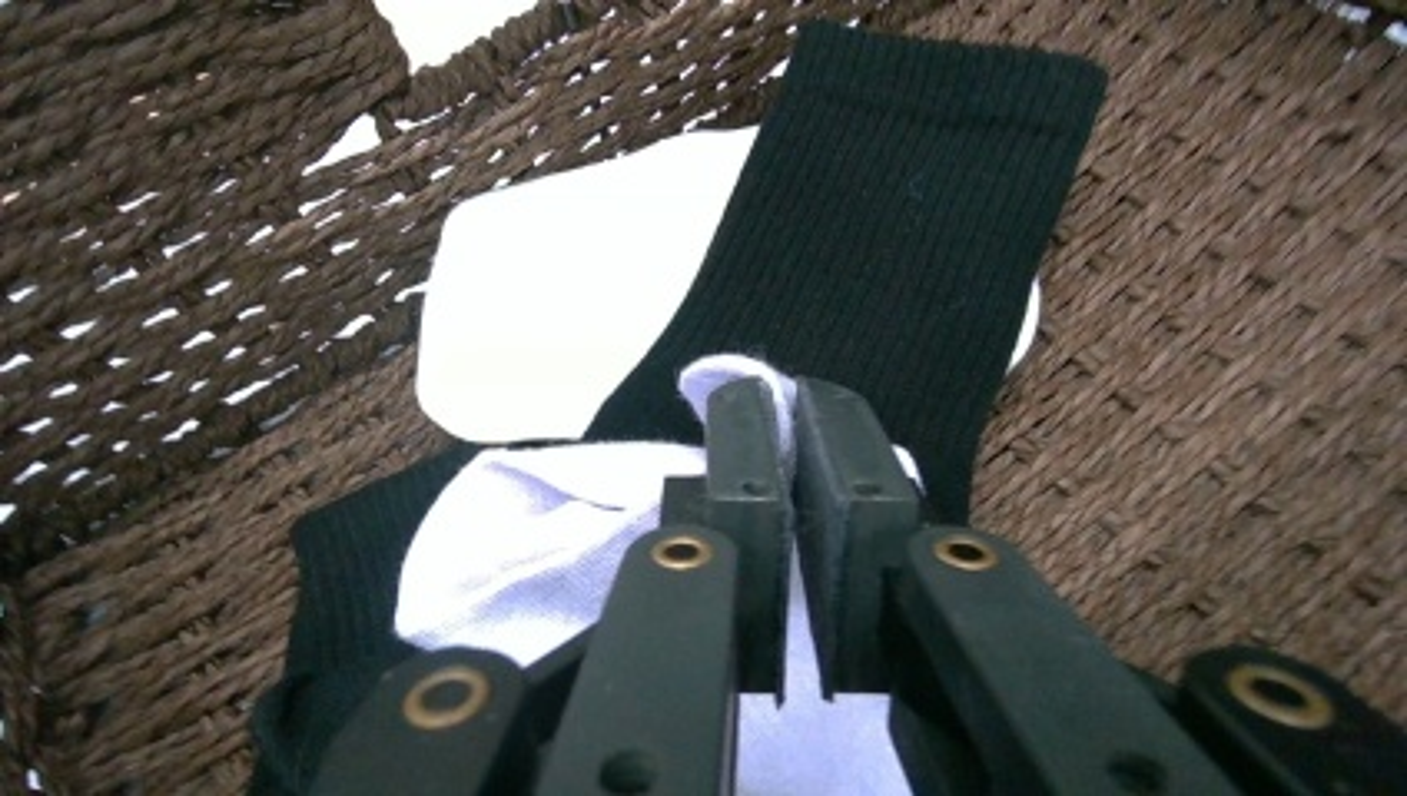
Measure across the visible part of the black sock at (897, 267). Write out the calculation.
Actual size ≈ 6.8 cm
Edge pixels: (727, 213), (1021, 307)
Apparent size = √((1021 − 727)² + (307 − 213)²) = 309 px
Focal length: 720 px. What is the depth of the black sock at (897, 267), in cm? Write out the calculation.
Distance = focal length × actual size / apparent size = 720 × 6.8 / 309 = 15.8 cm
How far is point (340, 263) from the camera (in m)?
0.174
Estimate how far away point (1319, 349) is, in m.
0.166
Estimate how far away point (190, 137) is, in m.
0.140
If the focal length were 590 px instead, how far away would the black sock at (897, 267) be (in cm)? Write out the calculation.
Distance = focal length × actual size / apparent size = 590 × 6.8 / 309 = 13.0 cm
